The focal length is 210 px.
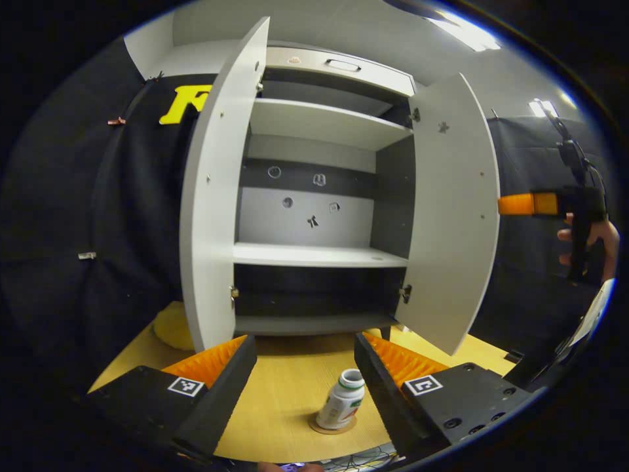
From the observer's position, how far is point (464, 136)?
335 mm

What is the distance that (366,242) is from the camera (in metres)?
0.814

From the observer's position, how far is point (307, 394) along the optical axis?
1.188ft

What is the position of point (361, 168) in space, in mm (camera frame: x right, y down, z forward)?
(187, -304, 776)

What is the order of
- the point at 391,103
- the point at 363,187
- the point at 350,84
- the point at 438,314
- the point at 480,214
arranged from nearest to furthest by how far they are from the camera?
the point at 480,214 < the point at 438,314 < the point at 350,84 < the point at 391,103 < the point at 363,187

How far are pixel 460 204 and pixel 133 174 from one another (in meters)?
1.207

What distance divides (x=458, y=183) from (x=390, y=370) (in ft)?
1.518

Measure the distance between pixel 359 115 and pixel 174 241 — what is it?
917 mm

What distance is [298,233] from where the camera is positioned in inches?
28.99

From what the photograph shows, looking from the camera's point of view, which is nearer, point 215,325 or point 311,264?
point 215,325

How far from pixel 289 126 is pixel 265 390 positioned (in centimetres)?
85.8

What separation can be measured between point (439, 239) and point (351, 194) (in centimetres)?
41.6

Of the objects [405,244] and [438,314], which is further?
[405,244]

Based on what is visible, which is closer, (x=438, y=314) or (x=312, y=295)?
(x=438, y=314)

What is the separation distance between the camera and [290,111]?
48.9 cm

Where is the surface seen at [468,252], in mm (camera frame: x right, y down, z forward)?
(323, 38, 350)

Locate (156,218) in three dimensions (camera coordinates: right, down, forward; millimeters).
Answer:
(-707, -92, 742)

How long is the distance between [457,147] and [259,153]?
0.617m

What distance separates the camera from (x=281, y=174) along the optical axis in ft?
2.287

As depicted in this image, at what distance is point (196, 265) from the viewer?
196 mm

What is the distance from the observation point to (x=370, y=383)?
9.3 cm

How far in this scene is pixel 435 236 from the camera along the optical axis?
45.6 centimetres

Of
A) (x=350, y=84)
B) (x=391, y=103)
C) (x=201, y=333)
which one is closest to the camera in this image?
(x=201, y=333)
